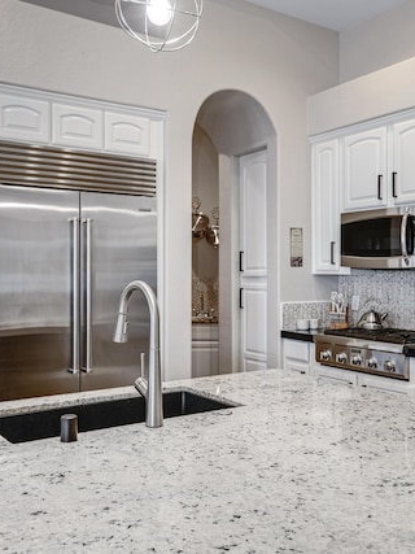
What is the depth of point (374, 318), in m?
4.262
